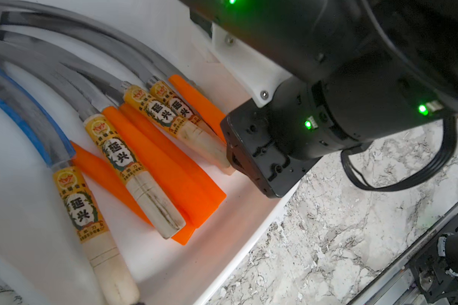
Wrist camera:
Scanning the photo from its left edge to its right, does the centre come before or after the orange-handled sickle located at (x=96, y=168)?
A. after
B. before
A

Which side of centre, left or right, is the only one the orange-handled sickle is present in?
A. right
B. left
B

